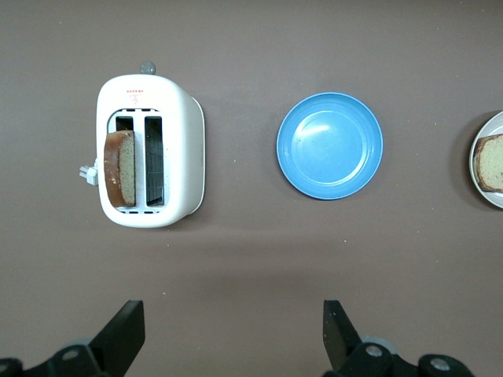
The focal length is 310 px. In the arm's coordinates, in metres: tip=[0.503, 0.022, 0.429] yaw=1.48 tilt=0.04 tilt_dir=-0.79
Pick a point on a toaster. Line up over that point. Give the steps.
Toaster: pixel (142, 106)
Where the gripper would land: (254, 197)
Offset right in the image ≈ -0.151 m
Offset up in the image ≈ 0.154 m
Image right, in the arm's axes = (cos(yaw), sin(yaw)) = (cos(1.48), sin(1.48)) = (0.091, 0.996)
Image up, in the arm's axes = (-sin(yaw), cos(yaw)) = (-0.996, 0.091)
Move = offset right × image right + offset up × image up = -0.151 × (0.091, 0.996) + 0.154 × (-0.996, 0.091) = (-0.167, -0.136) m
Goal = tip + move = (0.503, 0.022) + (-0.167, -0.136) = (0.336, -0.114) m
Length of the move = √((-0.167)² + (-0.136)²) = 0.215 m
Lined up already (within 0.02 m)? 0.215 ≥ 0.02, so no
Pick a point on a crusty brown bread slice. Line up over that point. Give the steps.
Crusty brown bread slice: pixel (119, 143)
Where the gripper would land: (254, 197)
Offset right in the image ≈ -0.167 m
Offset up in the image ≈ 0.101 m
Image right, in the arm's axes = (cos(yaw), sin(yaw)) = (cos(1.48), sin(1.48)) = (0.091, 0.996)
Image up, in the arm's axes = (-sin(yaw), cos(yaw)) = (-0.996, 0.091)
Move = offset right × image right + offset up × image up = -0.167 × (0.091, 0.996) + 0.101 × (-0.996, 0.091) = (-0.116, -0.157) m
Goal = tip + move = (0.503, 0.022) + (-0.116, -0.157) = (0.387, -0.135) m
Length of the move = √((-0.116)² + (-0.157)²) = 0.195 m
Lined up already (within 0.02 m)? 0.195 ≥ 0.02, so no
